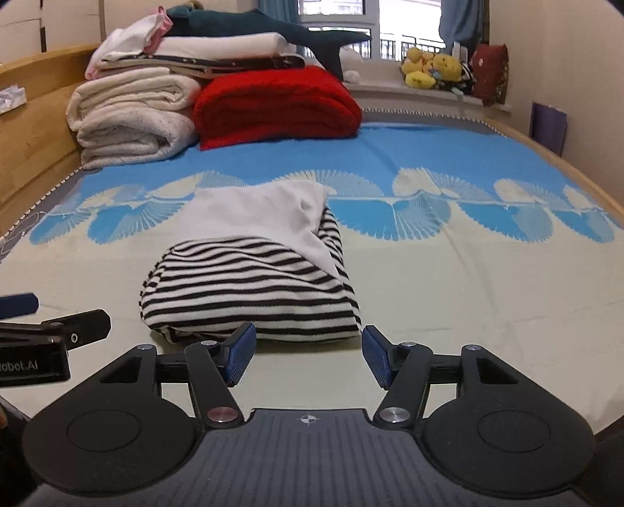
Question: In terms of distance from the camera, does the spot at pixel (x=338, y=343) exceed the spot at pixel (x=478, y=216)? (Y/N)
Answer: N.

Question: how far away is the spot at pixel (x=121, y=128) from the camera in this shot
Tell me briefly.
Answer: Around 853 mm.

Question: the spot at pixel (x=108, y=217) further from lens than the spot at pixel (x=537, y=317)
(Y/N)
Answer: Y.

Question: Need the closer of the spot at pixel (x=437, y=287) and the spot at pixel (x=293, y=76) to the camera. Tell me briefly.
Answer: the spot at pixel (x=437, y=287)

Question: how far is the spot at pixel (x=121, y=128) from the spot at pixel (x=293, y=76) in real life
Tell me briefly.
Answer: They're about 662 mm apart.

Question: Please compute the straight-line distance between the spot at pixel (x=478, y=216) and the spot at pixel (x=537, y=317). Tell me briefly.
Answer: Close to 274 mm.

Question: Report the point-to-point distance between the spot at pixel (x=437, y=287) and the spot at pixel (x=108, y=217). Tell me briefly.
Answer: I'd say 730 mm.

